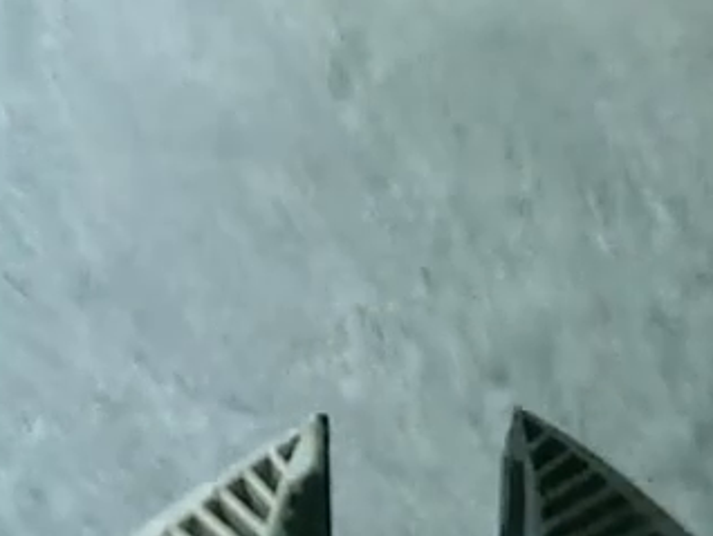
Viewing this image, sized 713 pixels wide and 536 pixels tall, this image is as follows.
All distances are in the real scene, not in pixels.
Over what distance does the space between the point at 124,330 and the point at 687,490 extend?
16.7cm

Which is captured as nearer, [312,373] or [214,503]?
[214,503]

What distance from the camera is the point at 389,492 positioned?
0.256 metres

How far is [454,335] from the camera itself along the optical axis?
268 millimetres

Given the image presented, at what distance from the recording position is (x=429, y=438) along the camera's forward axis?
0.258 meters

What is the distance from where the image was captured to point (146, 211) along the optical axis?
320mm

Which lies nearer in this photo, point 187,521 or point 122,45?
point 187,521

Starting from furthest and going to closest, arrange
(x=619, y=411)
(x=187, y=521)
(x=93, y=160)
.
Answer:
(x=93, y=160)
(x=619, y=411)
(x=187, y=521)

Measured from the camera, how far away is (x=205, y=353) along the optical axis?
0.960 ft

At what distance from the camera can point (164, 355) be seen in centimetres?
29.7

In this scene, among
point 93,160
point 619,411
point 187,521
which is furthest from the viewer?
point 93,160

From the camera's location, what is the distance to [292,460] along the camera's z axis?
0.120 m

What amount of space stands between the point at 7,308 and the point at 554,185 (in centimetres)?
17.3

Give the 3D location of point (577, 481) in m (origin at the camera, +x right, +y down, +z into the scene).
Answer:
(0.024, 0.024, 0.110)

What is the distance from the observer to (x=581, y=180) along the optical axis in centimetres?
27.1

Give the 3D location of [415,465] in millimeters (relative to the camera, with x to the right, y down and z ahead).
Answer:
(15, 50, 256)

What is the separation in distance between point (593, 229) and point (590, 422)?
0.171 feet

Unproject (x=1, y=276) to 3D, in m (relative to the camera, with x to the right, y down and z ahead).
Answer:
(-0.112, 0.003, 0.330)

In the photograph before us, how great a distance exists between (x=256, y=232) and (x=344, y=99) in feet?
0.162

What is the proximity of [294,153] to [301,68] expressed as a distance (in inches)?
1.23

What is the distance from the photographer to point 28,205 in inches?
13.29

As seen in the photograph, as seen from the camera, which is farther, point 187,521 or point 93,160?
point 93,160

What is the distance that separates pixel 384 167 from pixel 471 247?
40 mm
